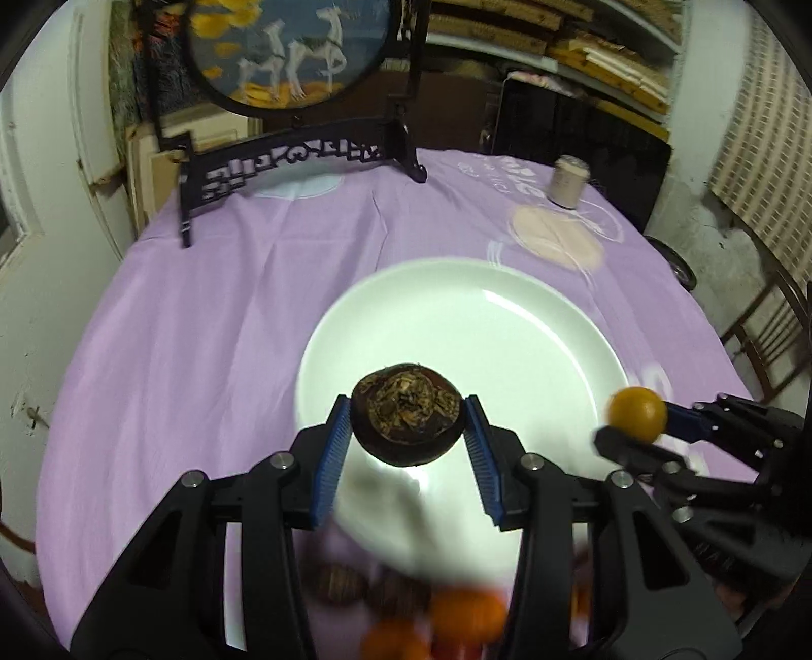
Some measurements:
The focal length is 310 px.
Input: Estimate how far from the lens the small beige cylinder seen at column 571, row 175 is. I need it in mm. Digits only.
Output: 443
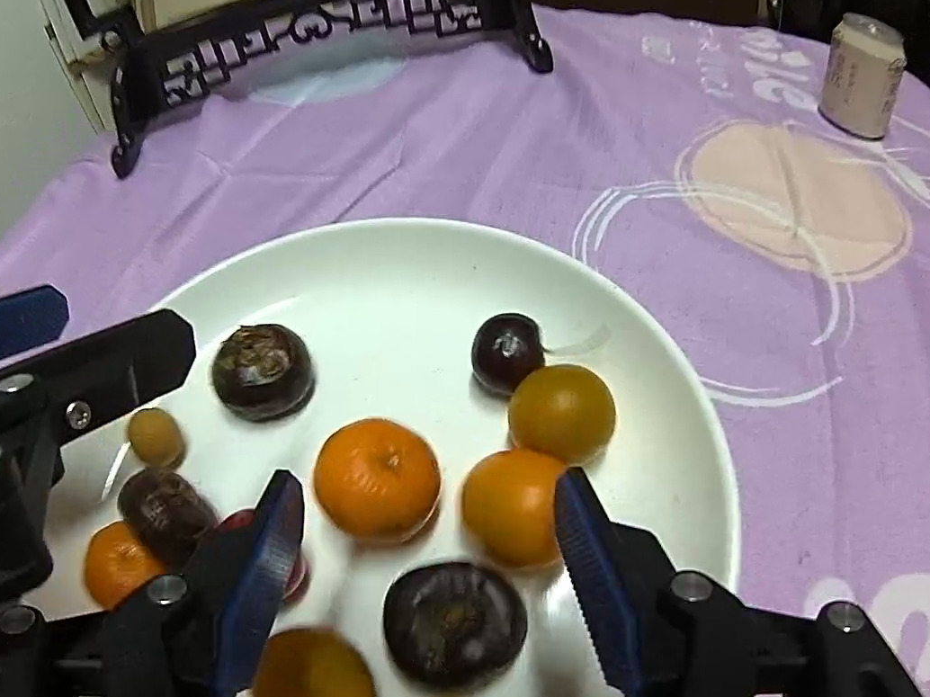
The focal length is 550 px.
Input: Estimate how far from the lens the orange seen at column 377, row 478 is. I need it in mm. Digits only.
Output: 159
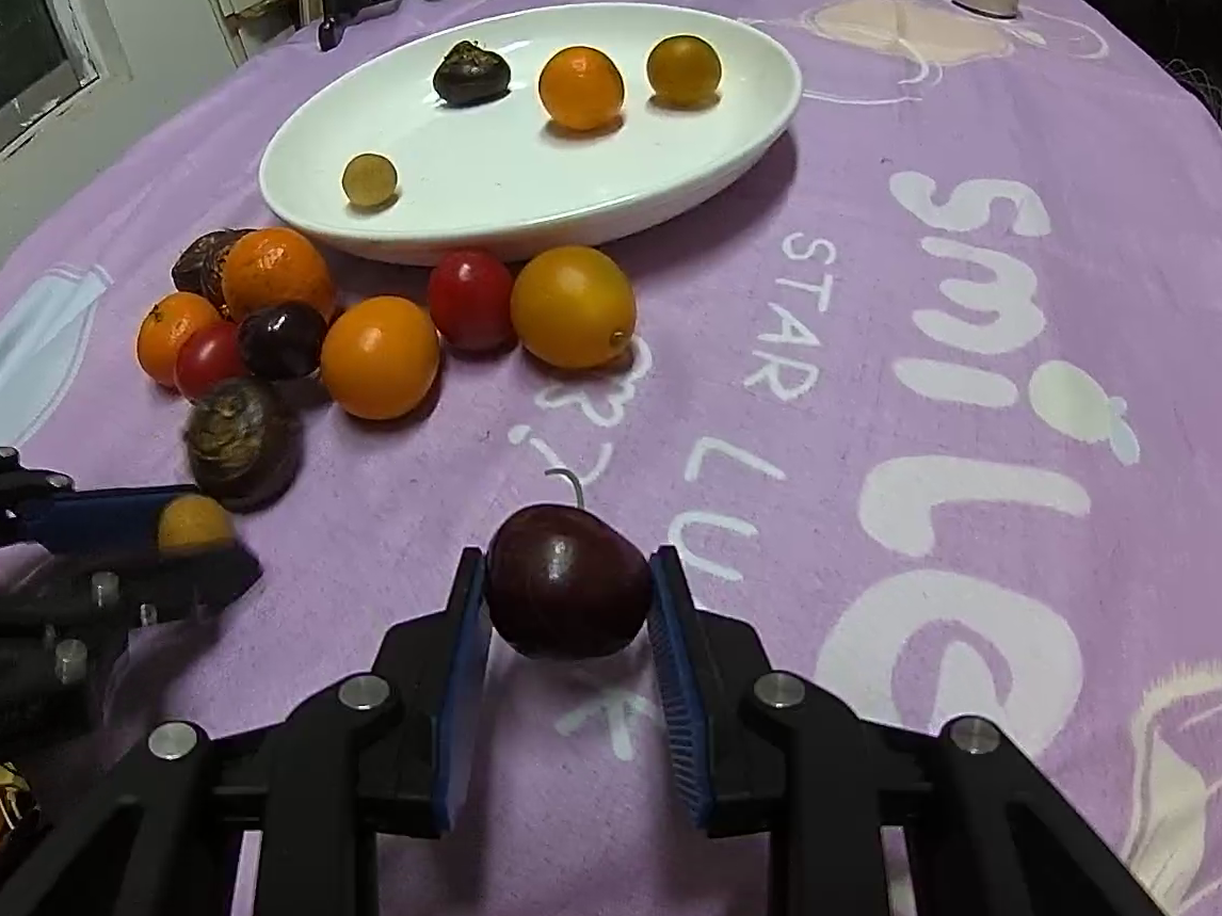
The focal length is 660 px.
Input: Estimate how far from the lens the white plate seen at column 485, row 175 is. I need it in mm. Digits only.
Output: 278
